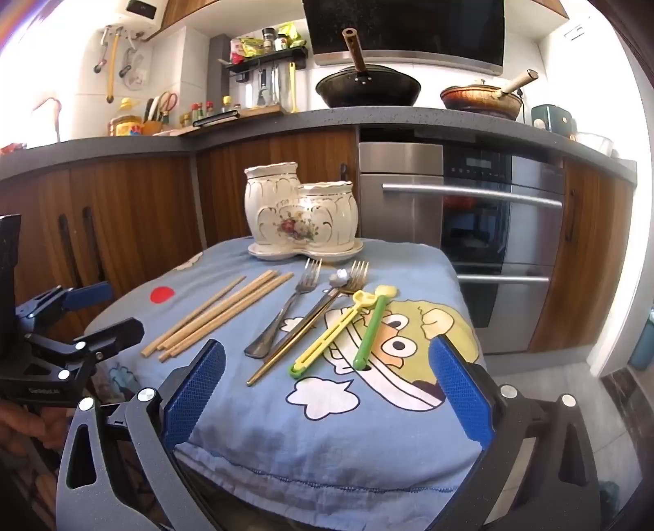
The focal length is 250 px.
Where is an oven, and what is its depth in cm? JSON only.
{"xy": [489, 209], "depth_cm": 51.7}
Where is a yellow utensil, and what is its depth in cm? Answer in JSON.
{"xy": [364, 299], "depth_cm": 26.4}
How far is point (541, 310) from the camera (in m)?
0.565
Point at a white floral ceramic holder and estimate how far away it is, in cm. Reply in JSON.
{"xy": [291, 218], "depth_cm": 35.2}
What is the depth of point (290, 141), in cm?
55.7
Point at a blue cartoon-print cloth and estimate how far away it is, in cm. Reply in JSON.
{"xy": [343, 449], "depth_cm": 11.2}
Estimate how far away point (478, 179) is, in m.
0.498
